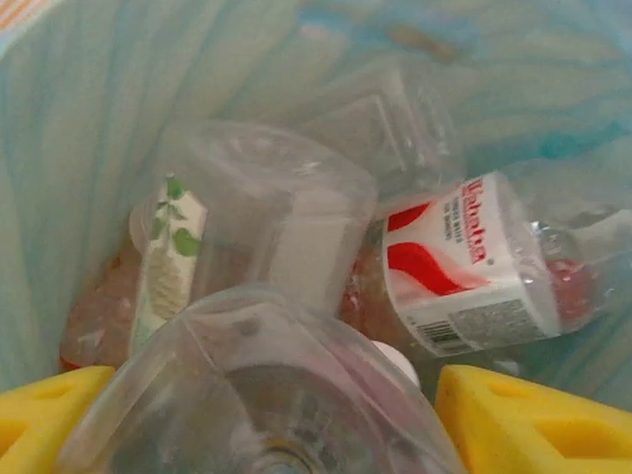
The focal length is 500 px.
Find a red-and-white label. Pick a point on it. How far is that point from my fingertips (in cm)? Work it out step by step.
Where the fingertips would meet: at (279, 393), depth ≈ 9.3 cm
Red-and-white label: at (456, 289), depth ≈ 18.0 cm
Ahead = object depth - fingertip depth = 18.0 - 9.3 = 8.7 cm
Right of the fingertips ≈ 6.6 cm
Down from the fingertips ≈ -0.5 cm
Straight-line distance = √(ahead² + right² + down²) = √(8.7² + 6.6² + (-0.5)²) = 10.9 cm
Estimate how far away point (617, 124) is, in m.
0.192
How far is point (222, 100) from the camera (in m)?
0.233
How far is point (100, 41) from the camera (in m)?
0.170
